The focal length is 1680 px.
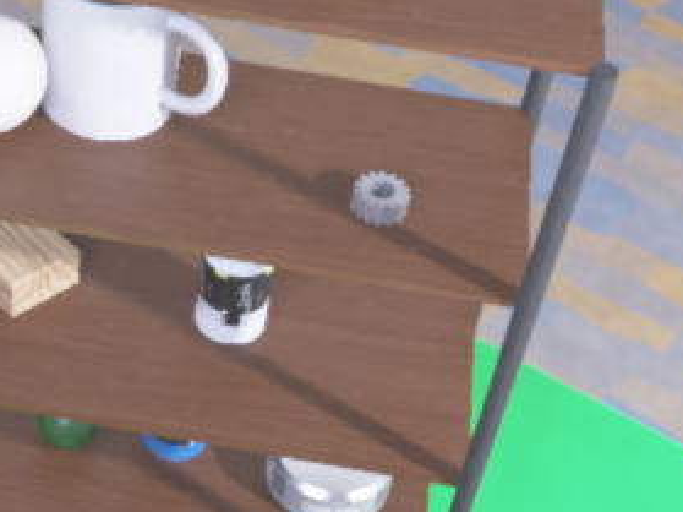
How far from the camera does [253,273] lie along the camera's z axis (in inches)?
39.28

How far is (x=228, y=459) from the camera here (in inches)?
45.80

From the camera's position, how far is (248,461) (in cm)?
116.5

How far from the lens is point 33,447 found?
45.02 inches

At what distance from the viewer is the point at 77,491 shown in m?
1.122

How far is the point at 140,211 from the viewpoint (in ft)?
2.917
